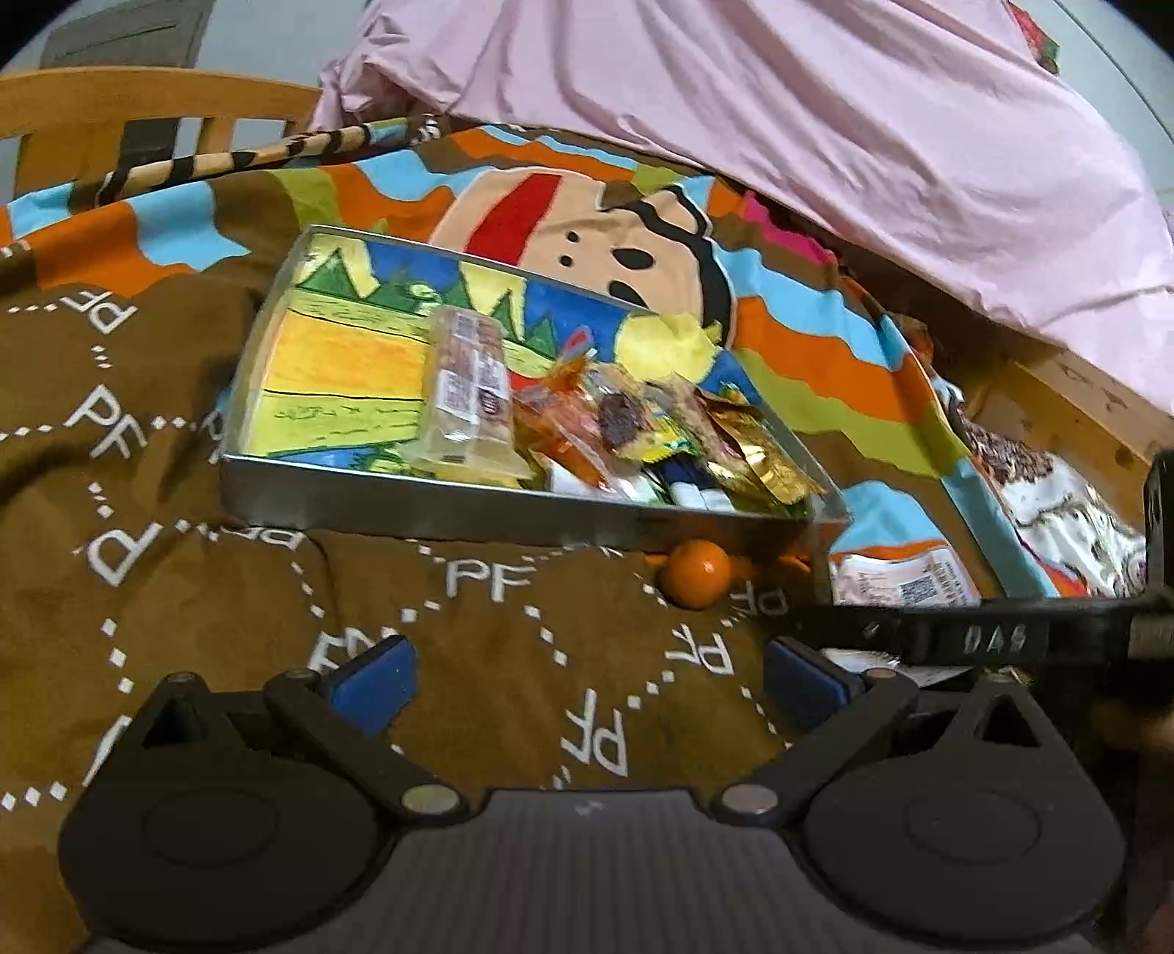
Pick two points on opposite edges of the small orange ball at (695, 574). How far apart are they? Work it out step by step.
True size ~ 3.3 cm
Edge pixels: (670, 553), (724, 598)
Apparent size = sqrt((724 - 670)**2 + (598 - 553)**2) = 70 px
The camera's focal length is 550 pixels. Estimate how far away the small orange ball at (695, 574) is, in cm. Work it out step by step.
Depth = focal length * true size / apparent size = 550 * 3.3 / 70 = 25.9 cm
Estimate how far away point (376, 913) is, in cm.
3.9
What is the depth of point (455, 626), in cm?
16.6
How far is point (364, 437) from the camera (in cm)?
24.1
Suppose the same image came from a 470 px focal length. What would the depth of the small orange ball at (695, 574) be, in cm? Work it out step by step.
Depth = focal length * true size / apparent size = 470 * 3.3 / 70 = 22.2 cm
